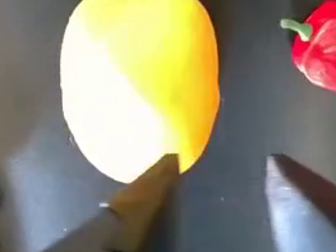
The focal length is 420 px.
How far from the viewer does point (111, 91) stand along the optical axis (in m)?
0.118

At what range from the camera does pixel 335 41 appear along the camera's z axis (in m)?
0.130

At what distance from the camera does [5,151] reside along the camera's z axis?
216 mm

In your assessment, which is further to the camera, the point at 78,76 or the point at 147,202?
the point at 78,76

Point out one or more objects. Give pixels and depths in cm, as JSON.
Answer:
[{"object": "yellow lemon", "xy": [142, 73], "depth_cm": 11.5}]

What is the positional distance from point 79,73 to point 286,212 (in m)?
0.070

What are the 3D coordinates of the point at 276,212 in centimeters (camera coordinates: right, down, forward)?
(2.6, 2.0, 9.8)

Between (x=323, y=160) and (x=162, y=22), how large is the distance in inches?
4.12

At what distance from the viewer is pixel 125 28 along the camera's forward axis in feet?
0.385

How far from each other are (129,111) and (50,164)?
11.0 cm

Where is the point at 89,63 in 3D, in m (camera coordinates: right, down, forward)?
(-0.022, -0.018, 0.119)

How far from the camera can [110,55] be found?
11.6 cm

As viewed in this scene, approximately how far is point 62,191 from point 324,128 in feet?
0.444

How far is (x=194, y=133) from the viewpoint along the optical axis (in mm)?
126

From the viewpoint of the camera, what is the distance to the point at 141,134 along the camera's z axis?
0.122 m

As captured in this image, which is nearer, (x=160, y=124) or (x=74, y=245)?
(x=74, y=245)

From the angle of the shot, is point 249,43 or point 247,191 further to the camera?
point 247,191

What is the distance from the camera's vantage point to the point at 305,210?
79mm
